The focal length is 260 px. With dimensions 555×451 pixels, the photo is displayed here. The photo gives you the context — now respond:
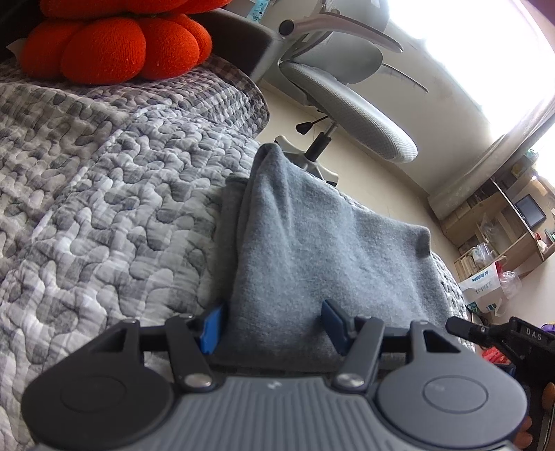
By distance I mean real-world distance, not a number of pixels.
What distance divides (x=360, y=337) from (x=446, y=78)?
232.4 centimetres

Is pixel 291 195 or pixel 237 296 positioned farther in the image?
pixel 291 195

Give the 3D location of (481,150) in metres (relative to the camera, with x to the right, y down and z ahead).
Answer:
(1.864, -0.842, 1.659)

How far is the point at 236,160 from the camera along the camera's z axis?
0.825ft

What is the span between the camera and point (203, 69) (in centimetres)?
44.8

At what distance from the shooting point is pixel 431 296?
0.245 meters

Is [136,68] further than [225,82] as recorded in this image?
No

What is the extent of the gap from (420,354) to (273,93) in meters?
2.134

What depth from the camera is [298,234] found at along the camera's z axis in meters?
0.204

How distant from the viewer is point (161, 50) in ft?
0.892

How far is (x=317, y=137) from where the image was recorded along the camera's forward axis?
88.7cm

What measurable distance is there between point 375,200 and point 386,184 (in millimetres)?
401

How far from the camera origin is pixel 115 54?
0.720 feet

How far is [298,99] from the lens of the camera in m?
0.638

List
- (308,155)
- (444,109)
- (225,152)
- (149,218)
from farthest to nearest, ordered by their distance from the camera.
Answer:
1. (444,109)
2. (308,155)
3. (225,152)
4. (149,218)

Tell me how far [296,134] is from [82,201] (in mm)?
1525

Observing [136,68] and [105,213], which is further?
[136,68]

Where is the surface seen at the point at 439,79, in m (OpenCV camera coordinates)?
(1.315, -1.311, 1.433)

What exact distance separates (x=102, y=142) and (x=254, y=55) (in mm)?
423

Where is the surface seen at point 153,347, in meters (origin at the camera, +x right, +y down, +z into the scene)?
(-0.046, 0.040, 0.086)

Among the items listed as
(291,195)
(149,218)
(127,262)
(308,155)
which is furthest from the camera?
(308,155)

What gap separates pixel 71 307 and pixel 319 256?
176 millimetres

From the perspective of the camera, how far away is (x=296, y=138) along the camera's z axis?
1468 millimetres
